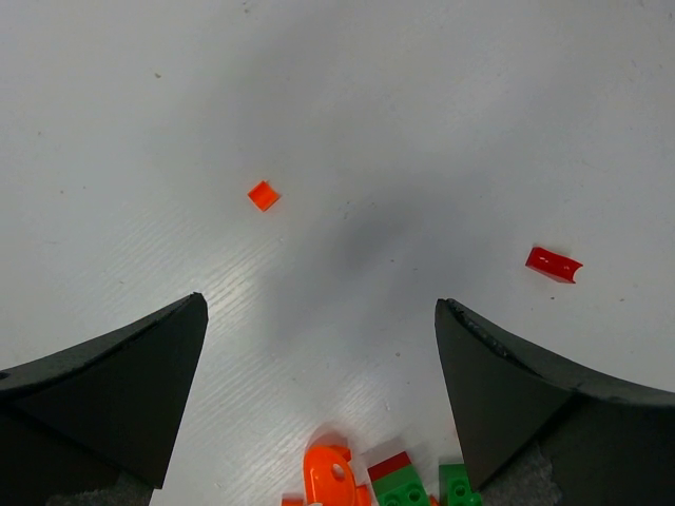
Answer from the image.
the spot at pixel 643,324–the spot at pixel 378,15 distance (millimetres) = 319
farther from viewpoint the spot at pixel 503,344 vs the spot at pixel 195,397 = spot at pixel 195,397
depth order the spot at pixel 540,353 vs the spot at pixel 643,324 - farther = spot at pixel 643,324
